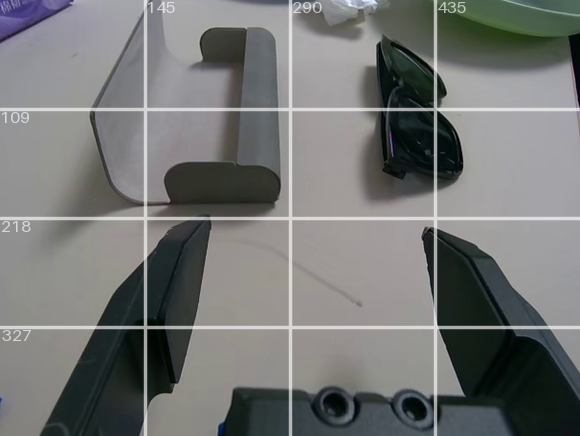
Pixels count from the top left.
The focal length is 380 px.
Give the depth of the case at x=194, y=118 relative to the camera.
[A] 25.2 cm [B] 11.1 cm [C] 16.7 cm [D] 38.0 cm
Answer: A
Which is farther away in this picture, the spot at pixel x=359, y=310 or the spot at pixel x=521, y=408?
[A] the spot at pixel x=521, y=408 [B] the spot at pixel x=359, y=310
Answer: B
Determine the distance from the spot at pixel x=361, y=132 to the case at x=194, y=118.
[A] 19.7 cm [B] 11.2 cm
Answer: B
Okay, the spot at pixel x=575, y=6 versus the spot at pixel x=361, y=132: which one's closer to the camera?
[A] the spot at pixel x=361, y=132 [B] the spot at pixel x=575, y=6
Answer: A
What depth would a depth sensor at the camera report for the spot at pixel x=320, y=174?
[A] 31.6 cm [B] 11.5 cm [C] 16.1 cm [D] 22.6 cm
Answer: D
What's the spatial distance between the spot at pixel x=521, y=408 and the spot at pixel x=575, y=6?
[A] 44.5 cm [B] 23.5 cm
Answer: A
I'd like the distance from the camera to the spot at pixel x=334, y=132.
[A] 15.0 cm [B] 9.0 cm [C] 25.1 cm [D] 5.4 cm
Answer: C
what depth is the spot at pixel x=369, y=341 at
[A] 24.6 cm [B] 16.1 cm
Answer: B
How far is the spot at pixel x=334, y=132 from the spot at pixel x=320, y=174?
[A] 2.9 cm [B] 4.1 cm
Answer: B
